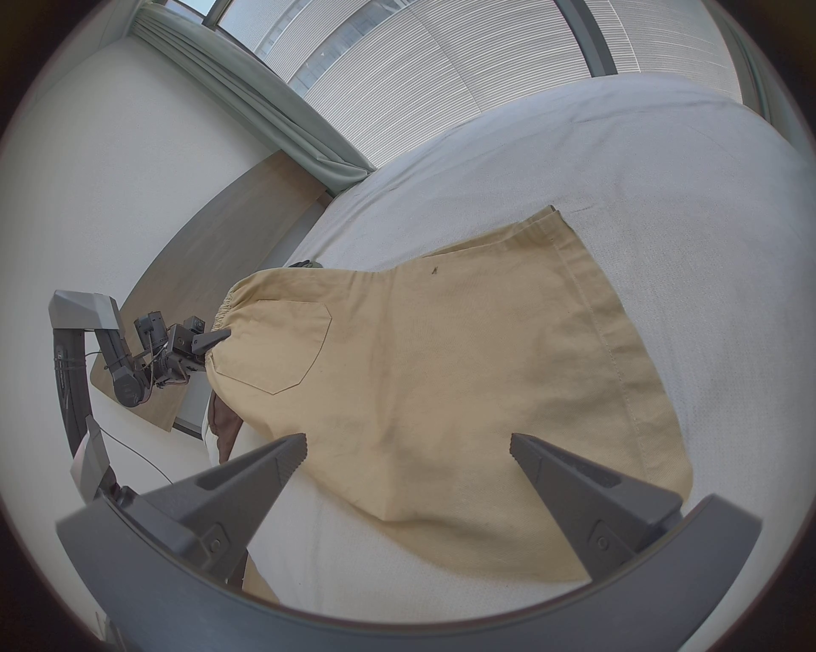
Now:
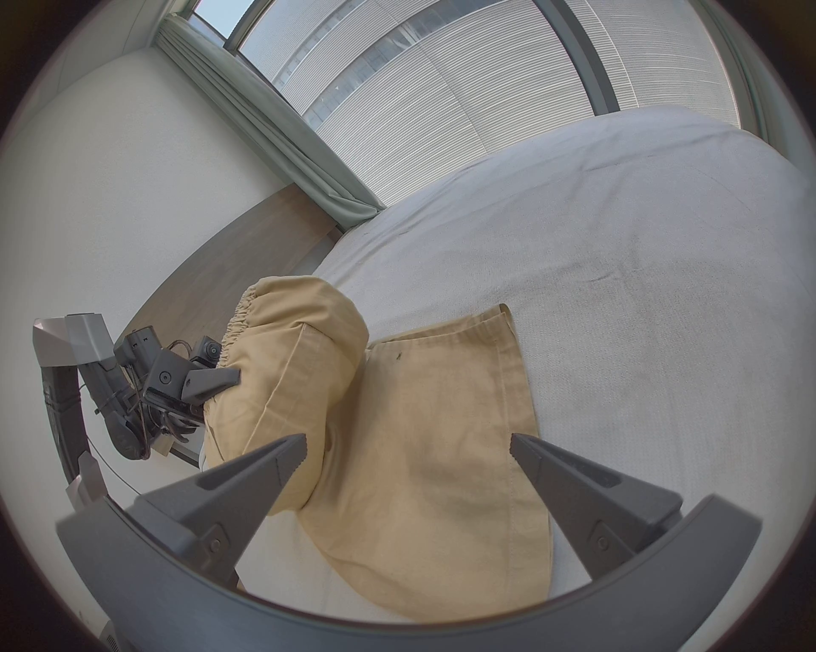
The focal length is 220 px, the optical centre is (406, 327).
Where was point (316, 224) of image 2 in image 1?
[305, 190]
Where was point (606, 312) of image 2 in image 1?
[590, 236]
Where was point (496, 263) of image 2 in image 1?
[483, 203]
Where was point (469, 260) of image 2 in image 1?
[457, 204]
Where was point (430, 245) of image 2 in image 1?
[419, 196]
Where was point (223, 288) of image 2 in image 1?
[214, 259]
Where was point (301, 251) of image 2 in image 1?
[291, 217]
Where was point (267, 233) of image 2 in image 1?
[255, 202]
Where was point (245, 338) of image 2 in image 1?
moved
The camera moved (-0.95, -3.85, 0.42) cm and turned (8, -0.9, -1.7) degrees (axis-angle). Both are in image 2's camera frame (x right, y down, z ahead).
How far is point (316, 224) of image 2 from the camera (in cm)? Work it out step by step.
In image 1: (305, 190)
Lens distortion: too large to triangulate
Estimated depth ~ 120.6 cm
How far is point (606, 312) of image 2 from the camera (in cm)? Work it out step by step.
In image 1: (590, 236)
Lens distortion: too large to triangulate
Estimated depth ~ 14.6 cm
